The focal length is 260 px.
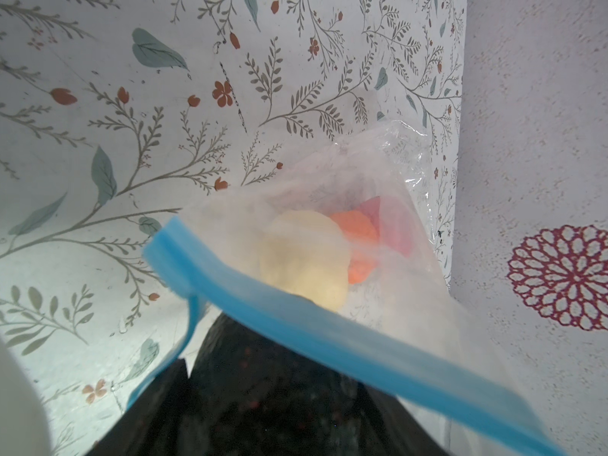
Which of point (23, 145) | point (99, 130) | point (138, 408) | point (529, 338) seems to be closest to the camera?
point (138, 408)

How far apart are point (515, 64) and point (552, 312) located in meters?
0.42

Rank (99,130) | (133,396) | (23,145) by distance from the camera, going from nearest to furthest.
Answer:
(23,145) → (99,130) → (133,396)

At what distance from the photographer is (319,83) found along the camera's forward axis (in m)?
0.24

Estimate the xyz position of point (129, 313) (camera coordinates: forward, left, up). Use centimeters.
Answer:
(14.3, 10.8, -5.0)

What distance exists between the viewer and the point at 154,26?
0.14 metres

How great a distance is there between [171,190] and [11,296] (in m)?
0.09

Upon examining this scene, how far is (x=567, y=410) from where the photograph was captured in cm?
56.0

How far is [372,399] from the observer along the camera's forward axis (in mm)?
78

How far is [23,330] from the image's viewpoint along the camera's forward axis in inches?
4.24

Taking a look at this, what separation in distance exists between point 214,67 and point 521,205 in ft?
1.94

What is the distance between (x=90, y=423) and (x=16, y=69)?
182 mm

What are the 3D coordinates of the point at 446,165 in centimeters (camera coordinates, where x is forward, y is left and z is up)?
(49.6, -24.6, 10.4)

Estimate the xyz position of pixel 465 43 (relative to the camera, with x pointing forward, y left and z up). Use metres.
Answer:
(0.541, -0.301, 0.330)

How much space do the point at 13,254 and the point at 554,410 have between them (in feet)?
2.72

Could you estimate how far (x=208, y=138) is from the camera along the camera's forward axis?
16.8cm

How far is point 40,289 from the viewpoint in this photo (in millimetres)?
111

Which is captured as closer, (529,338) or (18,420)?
(18,420)

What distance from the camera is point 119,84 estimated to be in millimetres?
128

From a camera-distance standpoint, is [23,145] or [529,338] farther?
[529,338]

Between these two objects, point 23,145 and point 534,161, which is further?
point 534,161

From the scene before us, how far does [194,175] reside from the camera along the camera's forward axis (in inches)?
6.46

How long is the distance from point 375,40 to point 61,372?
387mm
